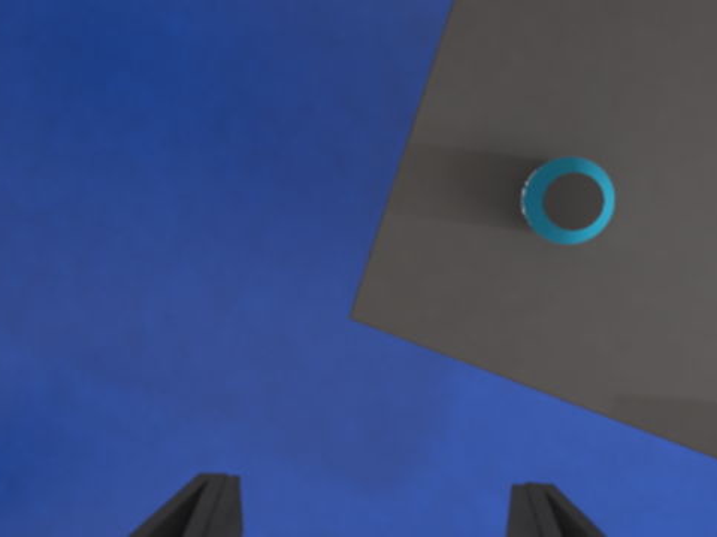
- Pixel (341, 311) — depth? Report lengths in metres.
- That's 1.155 m.
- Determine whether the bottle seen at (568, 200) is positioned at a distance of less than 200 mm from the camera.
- No.
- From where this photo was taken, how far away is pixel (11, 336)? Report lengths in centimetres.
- I'd estimate 133.7 cm.
